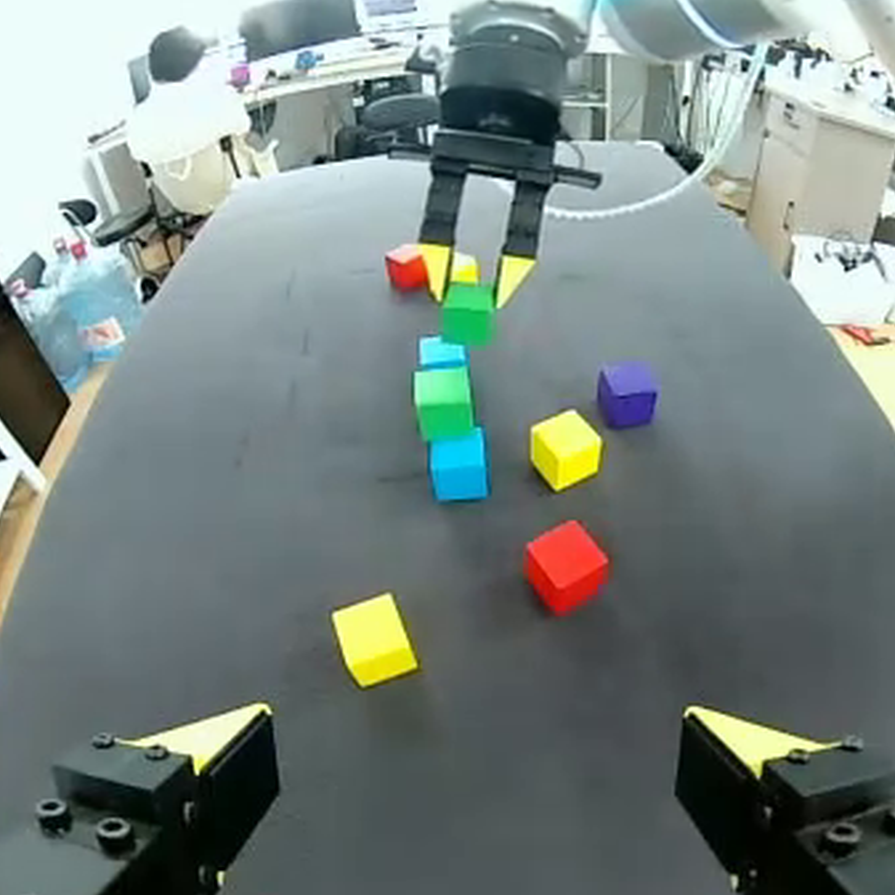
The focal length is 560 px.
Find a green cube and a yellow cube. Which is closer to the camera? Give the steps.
Green cube: at (439, 391), depth ≈ 30.5 cm
Yellow cube: at (370, 630), depth ≈ 25.4 cm
Depths: 25.4 < 30.5
Answer: yellow cube
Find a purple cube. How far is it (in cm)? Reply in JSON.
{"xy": [628, 381], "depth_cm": 34.4}
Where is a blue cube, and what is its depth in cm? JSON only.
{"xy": [458, 458], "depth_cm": 31.2}
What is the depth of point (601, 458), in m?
0.35
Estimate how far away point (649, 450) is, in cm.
34.8
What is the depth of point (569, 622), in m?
0.28
